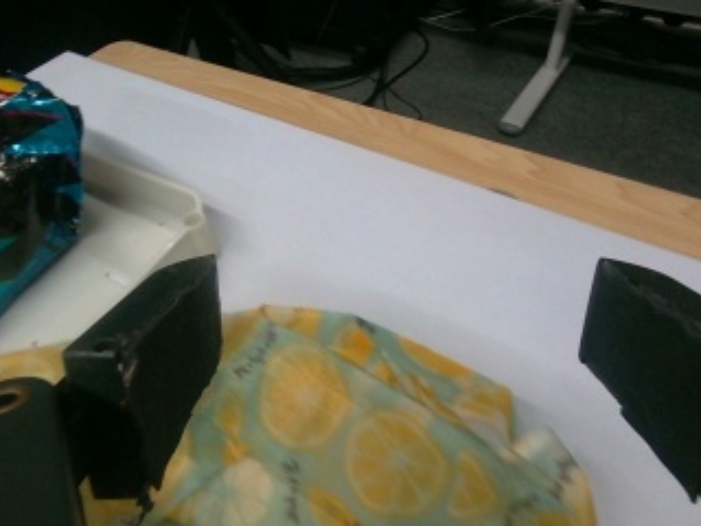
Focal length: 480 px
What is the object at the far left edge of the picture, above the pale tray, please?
It is a shiny, crinkled packet in blue and black.
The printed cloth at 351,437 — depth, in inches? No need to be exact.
Roughly 9 in.
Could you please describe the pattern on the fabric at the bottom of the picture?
Yellow citrus slices with dark lettering
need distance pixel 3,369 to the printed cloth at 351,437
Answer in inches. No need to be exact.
It comes to 7 in.
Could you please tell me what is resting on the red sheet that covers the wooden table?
The sheet covering the wooden table is actually white, not red.
